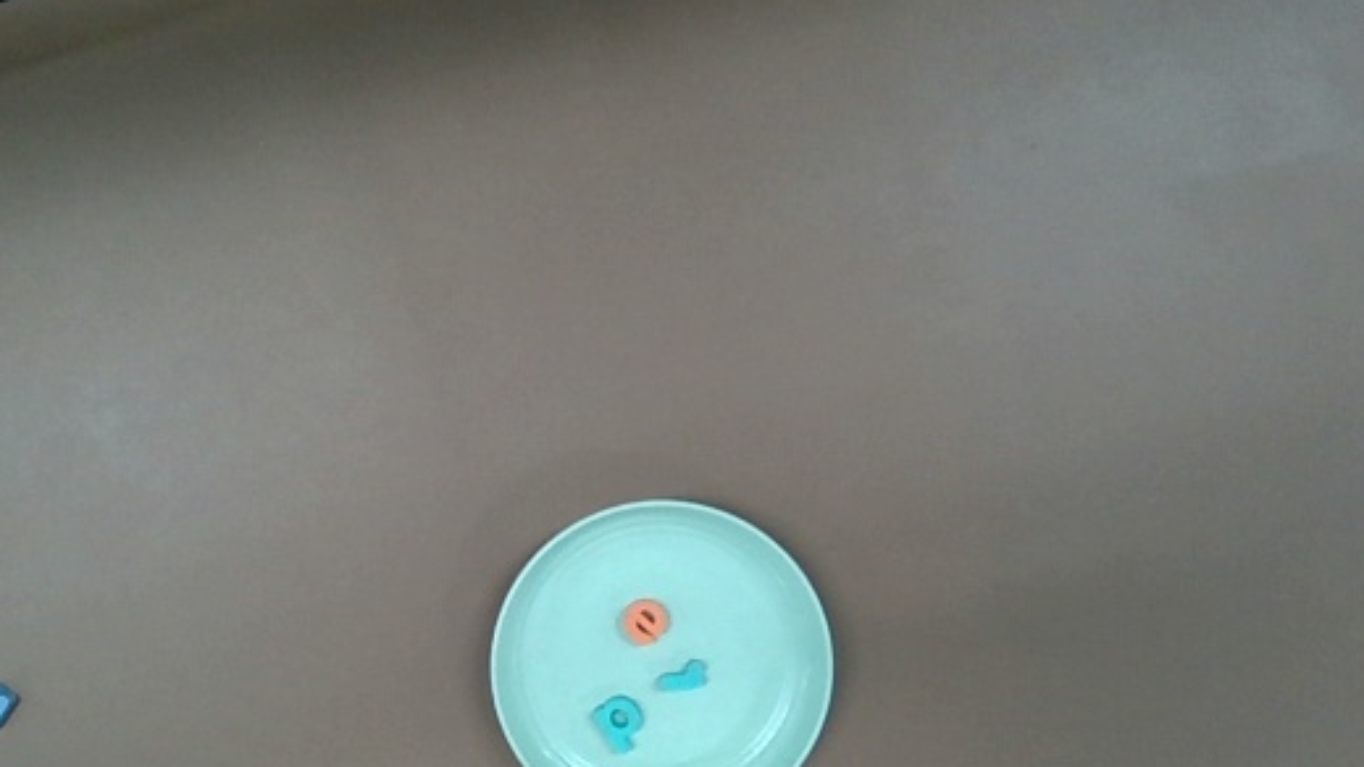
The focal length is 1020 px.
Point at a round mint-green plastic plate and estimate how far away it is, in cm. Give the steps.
Position in the image: (705, 752)
Edge pixels: (492, 668), (831, 668)
Size in the image = 831 - 492 = 339 px
Real size: about 19.8 cm
Depth = focal length * real size / size in the image = 1020 * 19.8 / 339 = 59.6 cm
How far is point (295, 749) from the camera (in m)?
0.625
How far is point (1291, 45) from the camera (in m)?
0.578
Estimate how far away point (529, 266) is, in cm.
60.1
